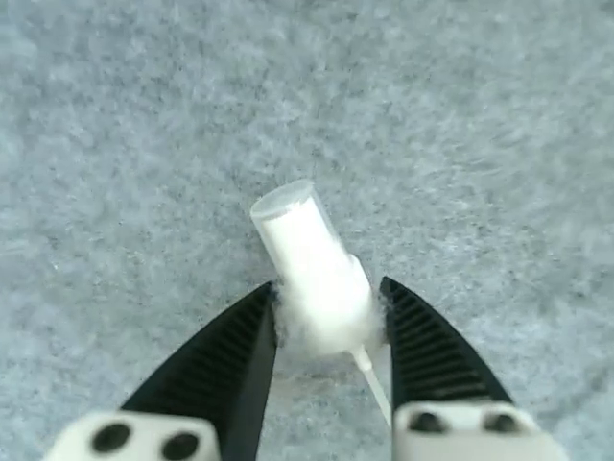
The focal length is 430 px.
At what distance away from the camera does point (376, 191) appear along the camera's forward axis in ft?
0.446

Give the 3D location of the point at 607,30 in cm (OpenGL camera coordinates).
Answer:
(7.8, 5.2, -11.2)

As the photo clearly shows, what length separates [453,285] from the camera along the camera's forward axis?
15.1 centimetres

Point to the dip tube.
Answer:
(376, 385)

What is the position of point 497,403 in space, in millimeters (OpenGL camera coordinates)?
(34, -31, -77)

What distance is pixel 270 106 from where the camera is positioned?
12.5 centimetres

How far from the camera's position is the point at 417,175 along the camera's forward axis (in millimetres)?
133

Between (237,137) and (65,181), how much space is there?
0.058 metres

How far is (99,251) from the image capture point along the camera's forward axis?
0.151 meters

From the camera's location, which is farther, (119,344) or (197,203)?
(119,344)

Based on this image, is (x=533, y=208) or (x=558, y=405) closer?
(x=533, y=208)

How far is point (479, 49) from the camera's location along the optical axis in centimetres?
11.6

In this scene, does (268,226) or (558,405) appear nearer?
(268,226)

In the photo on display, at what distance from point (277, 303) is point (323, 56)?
0.069 metres

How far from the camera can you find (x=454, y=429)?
71 millimetres

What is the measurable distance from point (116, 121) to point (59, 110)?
0.055 feet

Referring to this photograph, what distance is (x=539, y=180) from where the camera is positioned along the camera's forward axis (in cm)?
13.2

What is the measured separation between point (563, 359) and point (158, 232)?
0.510ft
